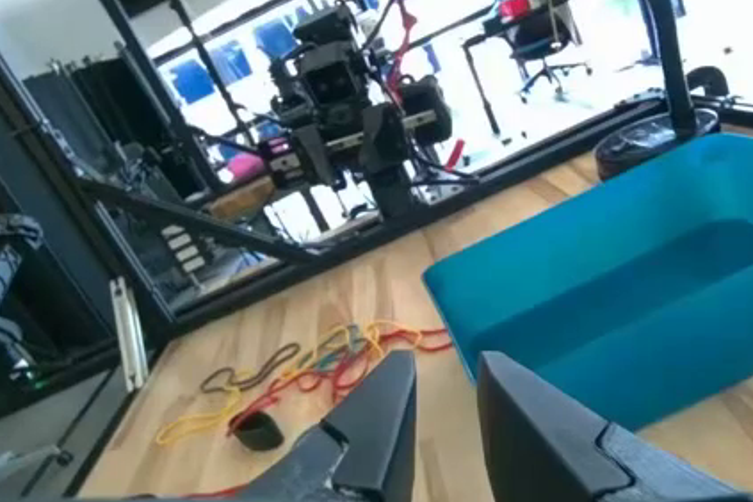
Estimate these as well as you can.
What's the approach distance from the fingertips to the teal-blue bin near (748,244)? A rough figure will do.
30cm
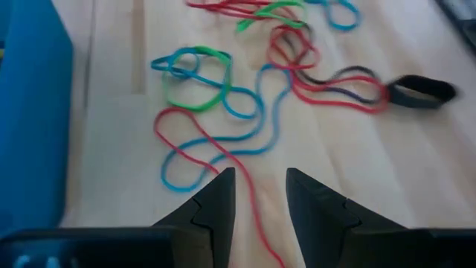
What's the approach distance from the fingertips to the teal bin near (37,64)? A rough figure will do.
5cm
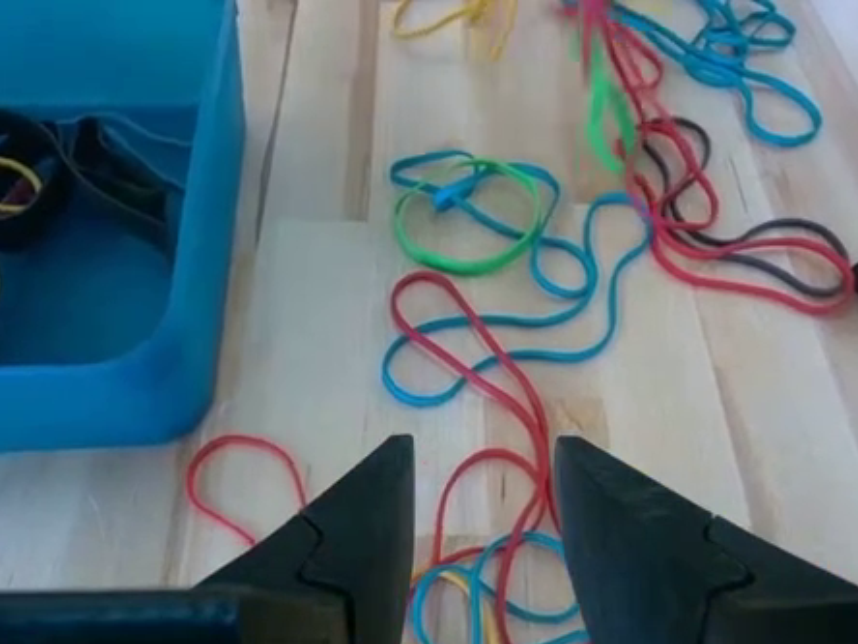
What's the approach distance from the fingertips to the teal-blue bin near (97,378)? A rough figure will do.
4cm
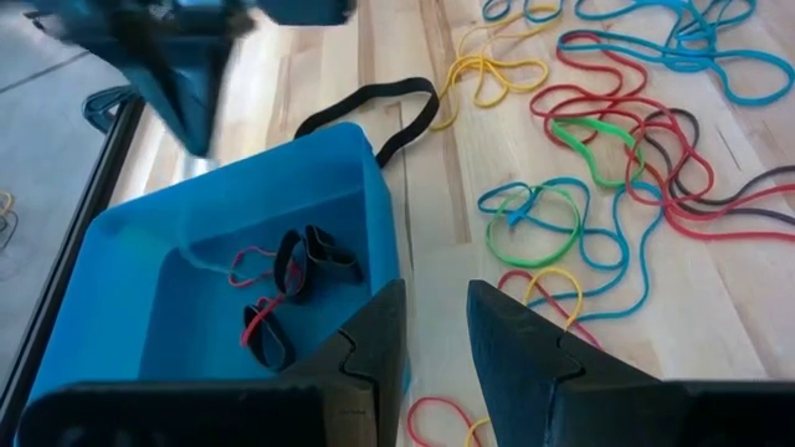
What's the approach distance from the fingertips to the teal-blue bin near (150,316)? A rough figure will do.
21cm
